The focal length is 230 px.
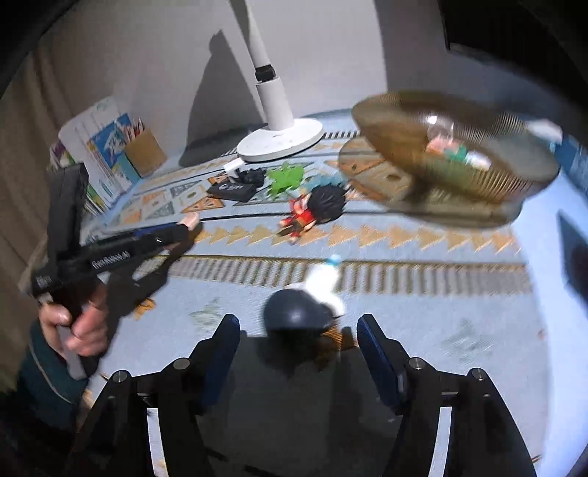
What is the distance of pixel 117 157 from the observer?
43.5 centimetres

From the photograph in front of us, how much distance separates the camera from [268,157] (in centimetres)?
31.4

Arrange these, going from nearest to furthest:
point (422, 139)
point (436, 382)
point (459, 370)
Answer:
point (436, 382) → point (459, 370) → point (422, 139)

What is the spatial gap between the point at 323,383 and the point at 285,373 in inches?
1.03

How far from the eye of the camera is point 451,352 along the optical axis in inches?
4.46

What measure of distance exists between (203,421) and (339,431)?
0.096 metres

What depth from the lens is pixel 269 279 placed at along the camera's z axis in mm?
188

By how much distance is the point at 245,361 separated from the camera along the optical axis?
0.485ft

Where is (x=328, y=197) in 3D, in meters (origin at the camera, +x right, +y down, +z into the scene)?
(0.028, -0.055, 0.193)

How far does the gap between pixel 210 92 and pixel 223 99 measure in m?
0.037

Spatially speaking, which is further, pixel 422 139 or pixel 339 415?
pixel 422 139

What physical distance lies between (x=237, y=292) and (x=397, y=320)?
0.128 meters

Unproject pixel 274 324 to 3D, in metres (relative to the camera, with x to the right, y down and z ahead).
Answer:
(-0.011, 0.032, 0.108)

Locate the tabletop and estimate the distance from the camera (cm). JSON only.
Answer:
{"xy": [423, 312], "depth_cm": 13.7}

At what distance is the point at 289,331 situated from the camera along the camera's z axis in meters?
0.105

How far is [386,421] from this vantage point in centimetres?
10.1

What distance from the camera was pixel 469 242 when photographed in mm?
157

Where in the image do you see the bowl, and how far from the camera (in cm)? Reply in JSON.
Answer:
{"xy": [459, 184], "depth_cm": 13.8}

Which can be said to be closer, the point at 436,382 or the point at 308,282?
the point at 436,382
